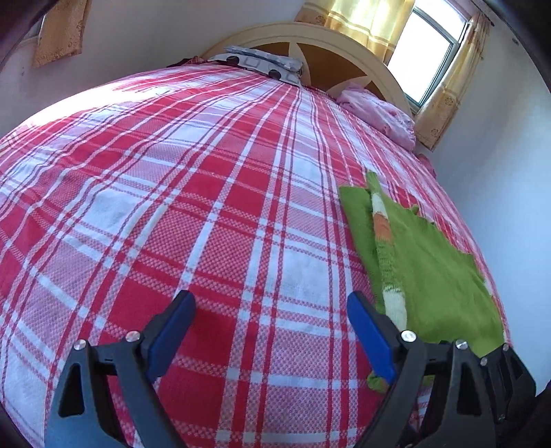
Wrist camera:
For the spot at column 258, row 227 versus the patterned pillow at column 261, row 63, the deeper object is the patterned pillow at column 261, row 63.
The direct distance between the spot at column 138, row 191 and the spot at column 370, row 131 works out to 87.6 centimetres.
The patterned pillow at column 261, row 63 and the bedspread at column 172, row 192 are 115.2 centimetres apart.
